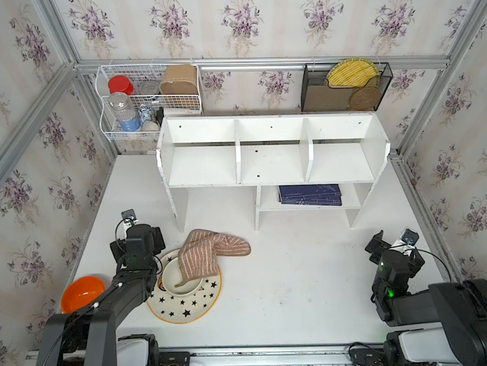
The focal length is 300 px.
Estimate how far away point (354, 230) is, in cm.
100.7
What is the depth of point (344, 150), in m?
0.92
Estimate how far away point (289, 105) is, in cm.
112.5
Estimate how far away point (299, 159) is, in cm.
87.5
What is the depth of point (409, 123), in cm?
118.2
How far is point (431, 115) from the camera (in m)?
1.11
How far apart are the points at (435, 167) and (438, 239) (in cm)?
26.0
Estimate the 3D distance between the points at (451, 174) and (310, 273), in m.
0.60
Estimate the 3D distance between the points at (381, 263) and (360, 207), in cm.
23.5
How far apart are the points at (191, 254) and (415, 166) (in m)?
0.95
